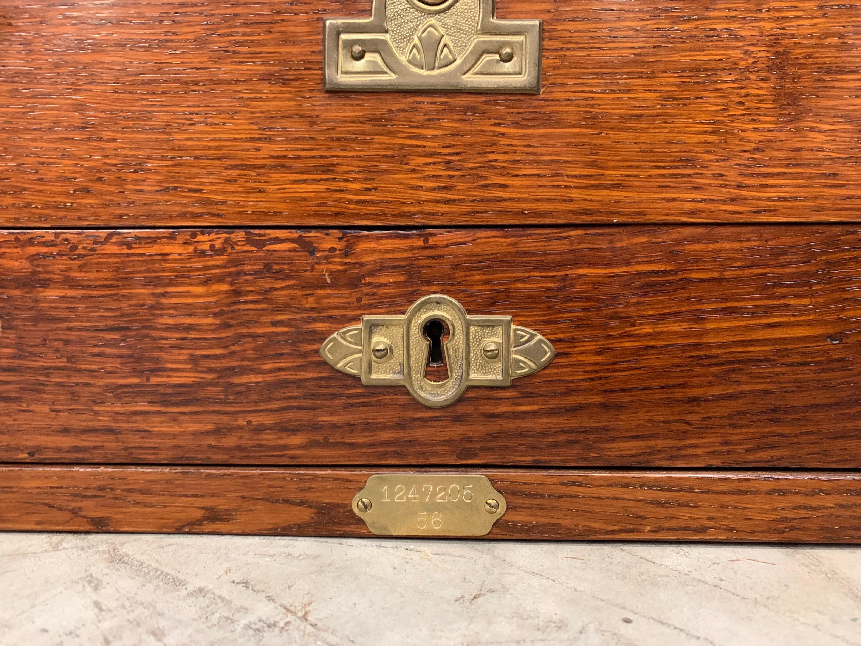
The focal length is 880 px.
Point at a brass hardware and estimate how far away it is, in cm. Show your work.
Pixel: (460, 351)
Opposite edges: (320, 351), (555, 351)
Size in the image = 555 - 320 = 235 px
Real size ≈ 7.3 cm
Depth = focal length × real size / size in the image = 880 × 7.3 / 235 = 27.3 cm
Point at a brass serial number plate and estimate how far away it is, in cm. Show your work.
Pixel: (429, 505)
Opposite edges: (353, 503), (505, 505)
Size in the image = √((505 - 353)² + (505 - 503)²) = 152 px
Real size ≈ 4.8 cm
Depth = focal length × real size / size in the image = 880 × 4.8 / 152 = 27.8 cm
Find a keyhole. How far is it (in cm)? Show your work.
Pixel: (436, 352)
Opposite edges: (436, 319), (437, 382)
Size in the image = √((437 - 436)² + (382 - 319)²) = 63 px
Real size ≈ 2.0 cm
Depth = focal length × real size / size in the image = 880 × 2.0 / 63 = 27.9 cm
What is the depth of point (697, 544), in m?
0.279
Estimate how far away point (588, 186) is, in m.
0.266
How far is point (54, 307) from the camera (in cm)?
27.3
